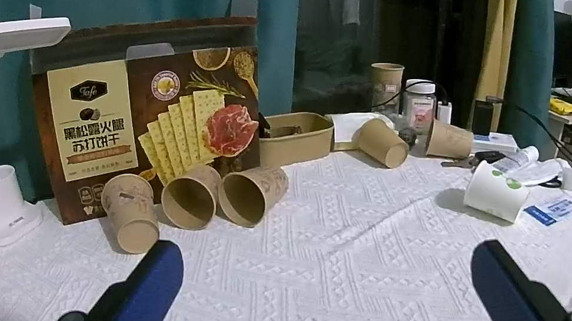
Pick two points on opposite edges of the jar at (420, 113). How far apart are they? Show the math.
Physical span ~ 12.0 cm
Edges: (420, 79), (420, 134)
Span in the image = 134 - 79 = 55 px
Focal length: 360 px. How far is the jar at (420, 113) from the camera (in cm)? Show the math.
Distance from the camera = focal length * physical span / span in the image = 360 * 12.0 / 55 = 78.5 cm
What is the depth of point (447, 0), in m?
1.164
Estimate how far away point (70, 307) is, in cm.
27.6
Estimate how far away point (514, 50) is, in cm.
108.7
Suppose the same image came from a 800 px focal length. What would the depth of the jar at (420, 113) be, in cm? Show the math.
Distance from the camera = focal length * physical span / span in the image = 800 * 12.0 / 55 = 174.5 cm
